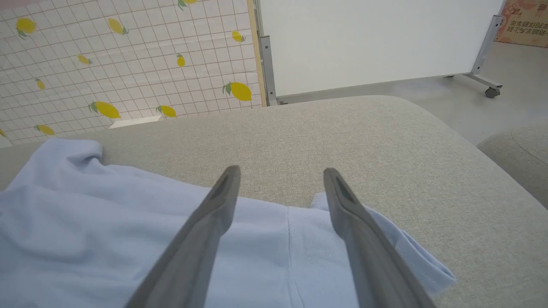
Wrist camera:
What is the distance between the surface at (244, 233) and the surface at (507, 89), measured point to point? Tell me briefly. 162.5 centimeters or so.
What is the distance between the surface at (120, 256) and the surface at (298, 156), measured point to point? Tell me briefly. 22.7 centimeters or so.
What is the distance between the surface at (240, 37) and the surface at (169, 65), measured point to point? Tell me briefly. 29.8 centimeters or so.
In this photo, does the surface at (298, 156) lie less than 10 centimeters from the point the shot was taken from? No
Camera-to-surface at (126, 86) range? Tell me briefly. About 84.5 centimeters from the camera.
